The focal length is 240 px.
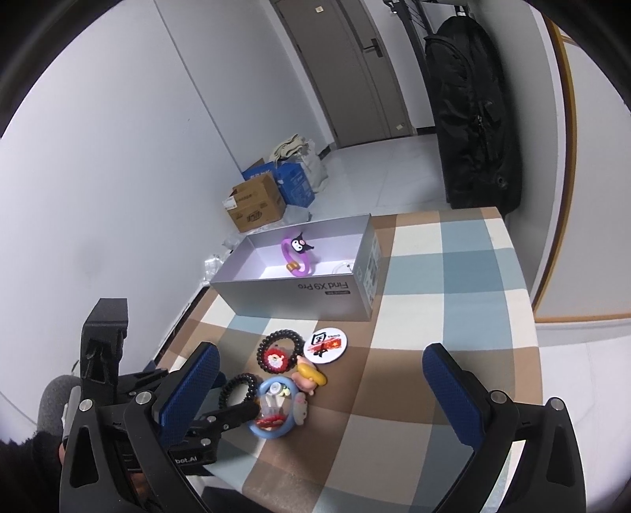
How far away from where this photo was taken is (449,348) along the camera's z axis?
0.172 m

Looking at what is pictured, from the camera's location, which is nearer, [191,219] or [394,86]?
[191,219]

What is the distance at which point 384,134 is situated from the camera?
2103 millimetres

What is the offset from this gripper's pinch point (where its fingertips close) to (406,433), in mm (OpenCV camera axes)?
(58, 75, 8)

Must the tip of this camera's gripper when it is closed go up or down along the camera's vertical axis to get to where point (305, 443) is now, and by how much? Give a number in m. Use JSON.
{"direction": "down", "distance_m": 0.095}

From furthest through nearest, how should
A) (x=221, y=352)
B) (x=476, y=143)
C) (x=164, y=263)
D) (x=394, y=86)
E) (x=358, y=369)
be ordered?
(x=394, y=86) > (x=164, y=263) > (x=476, y=143) > (x=221, y=352) > (x=358, y=369)

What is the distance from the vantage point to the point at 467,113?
28.7 cm

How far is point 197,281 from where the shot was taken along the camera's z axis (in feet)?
3.595

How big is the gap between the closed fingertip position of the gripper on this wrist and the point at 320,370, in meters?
0.089

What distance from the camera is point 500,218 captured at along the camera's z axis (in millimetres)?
250

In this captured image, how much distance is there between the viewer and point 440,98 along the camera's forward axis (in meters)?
0.321

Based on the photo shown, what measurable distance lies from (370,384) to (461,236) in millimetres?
204

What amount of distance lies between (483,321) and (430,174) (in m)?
1.384

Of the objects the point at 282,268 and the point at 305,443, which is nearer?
the point at 305,443

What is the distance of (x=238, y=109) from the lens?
1.247m

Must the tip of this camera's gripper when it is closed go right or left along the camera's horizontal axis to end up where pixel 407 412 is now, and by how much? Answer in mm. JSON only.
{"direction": "right", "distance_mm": 61}

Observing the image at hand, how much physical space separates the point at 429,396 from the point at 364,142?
8.451 feet

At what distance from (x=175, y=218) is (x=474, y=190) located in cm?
115.0

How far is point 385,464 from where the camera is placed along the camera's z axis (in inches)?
4.91

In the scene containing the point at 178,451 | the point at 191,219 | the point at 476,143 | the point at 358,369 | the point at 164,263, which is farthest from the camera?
the point at 191,219

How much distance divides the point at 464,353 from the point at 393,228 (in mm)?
204

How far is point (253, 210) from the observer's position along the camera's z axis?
116.3cm

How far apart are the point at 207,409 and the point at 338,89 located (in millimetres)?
2587

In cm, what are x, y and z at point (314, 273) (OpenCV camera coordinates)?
(-1.1, -0.1, 31.1)

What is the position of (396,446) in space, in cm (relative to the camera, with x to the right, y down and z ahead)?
(5.1, 12.0, 13.3)

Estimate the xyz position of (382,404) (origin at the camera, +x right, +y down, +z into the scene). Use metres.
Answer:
(0.045, 0.098, 0.162)

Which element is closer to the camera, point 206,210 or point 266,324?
point 266,324
